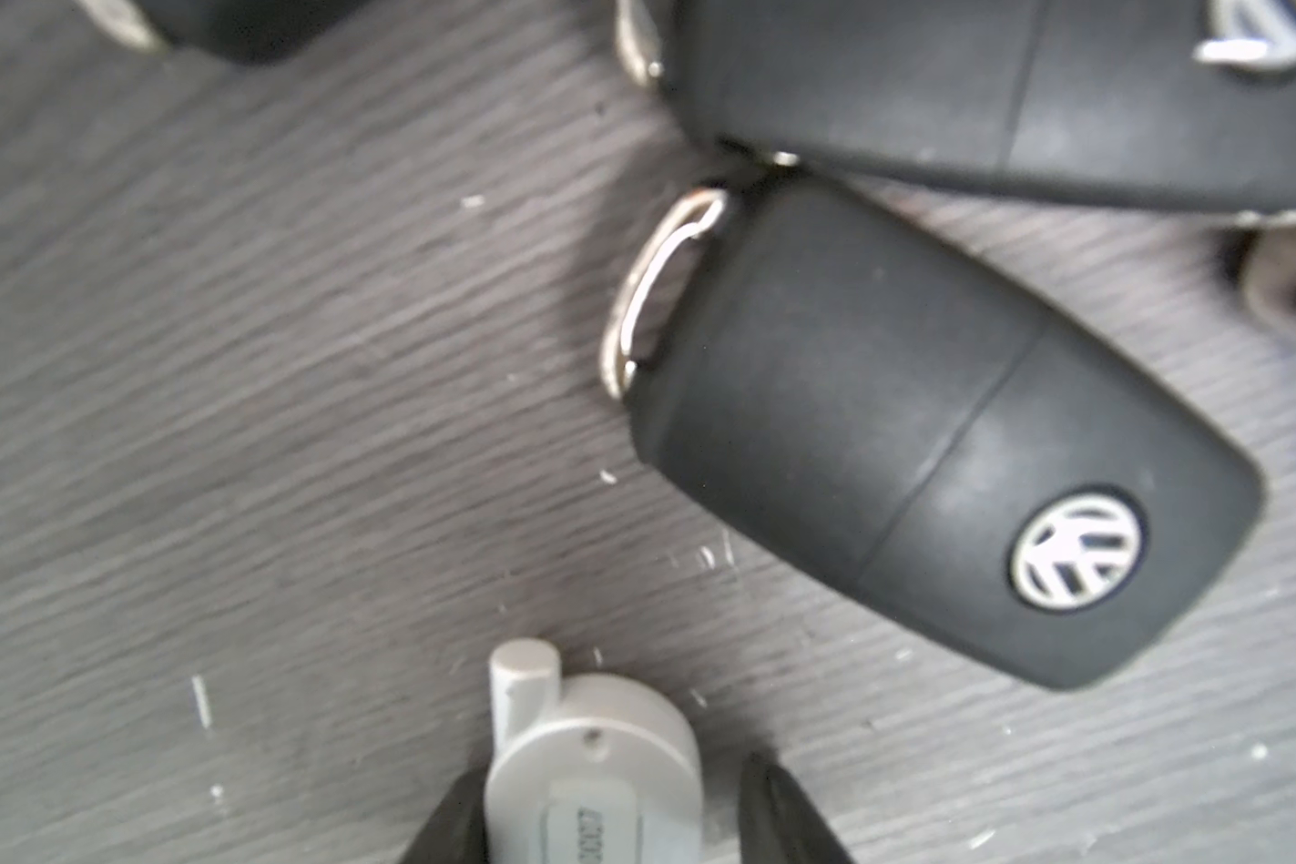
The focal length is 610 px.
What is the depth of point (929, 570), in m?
0.062
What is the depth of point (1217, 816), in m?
0.093
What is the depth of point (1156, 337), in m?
0.069
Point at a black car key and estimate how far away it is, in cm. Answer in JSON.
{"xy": [956, 467], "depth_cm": 5.8}
